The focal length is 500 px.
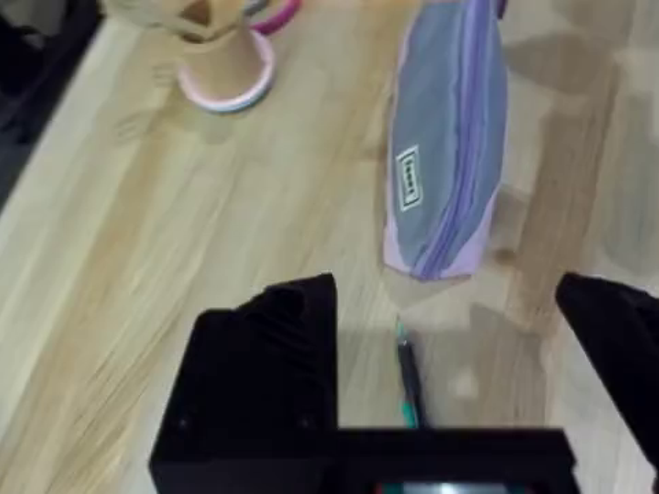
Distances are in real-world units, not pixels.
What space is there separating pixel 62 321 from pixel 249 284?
14.6cm

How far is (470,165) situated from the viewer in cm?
29.1

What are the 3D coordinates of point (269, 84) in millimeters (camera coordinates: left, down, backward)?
(51, -140, -431)

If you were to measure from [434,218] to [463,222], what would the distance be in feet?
0.061

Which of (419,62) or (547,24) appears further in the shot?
(547,24)

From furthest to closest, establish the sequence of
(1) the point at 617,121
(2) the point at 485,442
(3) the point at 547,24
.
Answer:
(3) the point at 547,24, (1) the point at 617,121, (2) the point at 485,442

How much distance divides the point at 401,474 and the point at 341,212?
12.25 inches

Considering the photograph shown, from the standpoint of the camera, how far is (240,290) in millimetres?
380

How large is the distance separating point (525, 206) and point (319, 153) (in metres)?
0.166

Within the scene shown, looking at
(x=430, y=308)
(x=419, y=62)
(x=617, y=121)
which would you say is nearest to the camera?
(x=419, y=62)

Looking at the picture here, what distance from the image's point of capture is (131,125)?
432 millimetres

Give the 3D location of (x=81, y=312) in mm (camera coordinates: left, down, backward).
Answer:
(190, 50, -386)

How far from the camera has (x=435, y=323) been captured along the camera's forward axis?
360mm

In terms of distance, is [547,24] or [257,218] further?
[547,24]

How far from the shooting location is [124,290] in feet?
1.273

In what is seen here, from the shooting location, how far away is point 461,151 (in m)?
0.293

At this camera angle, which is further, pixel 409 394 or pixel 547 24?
pixel 547 24

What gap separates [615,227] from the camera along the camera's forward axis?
37.0 centimetres

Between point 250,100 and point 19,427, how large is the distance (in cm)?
30.3

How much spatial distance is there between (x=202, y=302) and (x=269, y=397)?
28.2cm

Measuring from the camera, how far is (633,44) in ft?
1.356

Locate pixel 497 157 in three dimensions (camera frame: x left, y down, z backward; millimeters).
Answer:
(-101, -54, -301)

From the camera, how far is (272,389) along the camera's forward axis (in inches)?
4.41
